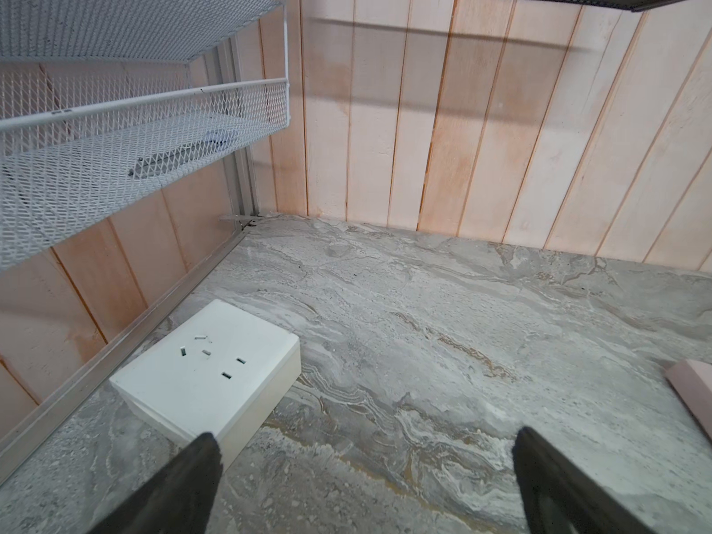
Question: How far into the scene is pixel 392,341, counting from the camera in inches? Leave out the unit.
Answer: 11.0

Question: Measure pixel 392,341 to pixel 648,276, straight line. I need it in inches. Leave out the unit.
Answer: 14.8

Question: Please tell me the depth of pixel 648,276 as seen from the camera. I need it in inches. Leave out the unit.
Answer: 15.1

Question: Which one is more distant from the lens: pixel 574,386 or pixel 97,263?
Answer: pixel 97,263

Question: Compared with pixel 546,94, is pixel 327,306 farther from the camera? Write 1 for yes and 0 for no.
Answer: 0

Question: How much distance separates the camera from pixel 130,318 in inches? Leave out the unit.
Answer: 13.5

